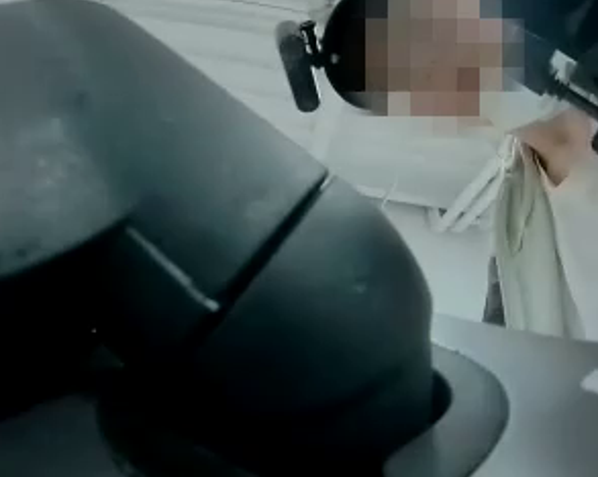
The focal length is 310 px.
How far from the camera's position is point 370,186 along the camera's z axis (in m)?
2.62

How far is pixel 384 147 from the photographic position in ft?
7.29

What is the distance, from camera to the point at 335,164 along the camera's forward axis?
2.44 metres

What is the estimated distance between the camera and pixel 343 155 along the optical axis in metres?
2.34

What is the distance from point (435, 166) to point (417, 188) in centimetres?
28.4

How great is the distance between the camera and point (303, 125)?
7.054 feet

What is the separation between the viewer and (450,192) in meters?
2.47

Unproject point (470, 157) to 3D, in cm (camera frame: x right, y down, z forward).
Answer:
(136.0, -57.1, 220.1)

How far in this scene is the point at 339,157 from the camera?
7.777ft

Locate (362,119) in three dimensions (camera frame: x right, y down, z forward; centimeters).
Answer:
(45.3, -81.7, 201.2)

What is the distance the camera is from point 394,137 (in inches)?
83.54

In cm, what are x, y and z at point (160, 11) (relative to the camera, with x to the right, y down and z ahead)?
(-85.8, -132.6, 140.7)

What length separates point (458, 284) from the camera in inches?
91.17
